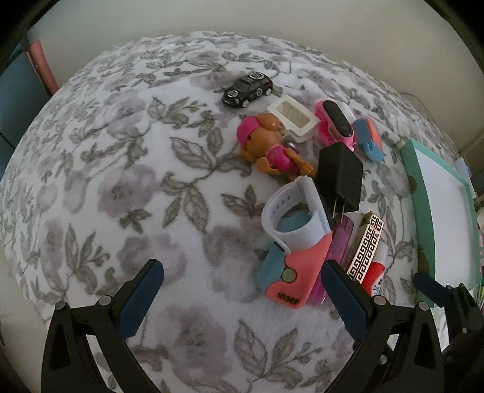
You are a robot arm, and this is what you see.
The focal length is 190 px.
If I flick the pink lighter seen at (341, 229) sideways toward whichever left-or-right border of the image is farthest, does it go left or right?
Answer:
Left
To touch the toy dog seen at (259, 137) and then the pink lighter, should the gripper travel to the left or right?
Answer:
Right
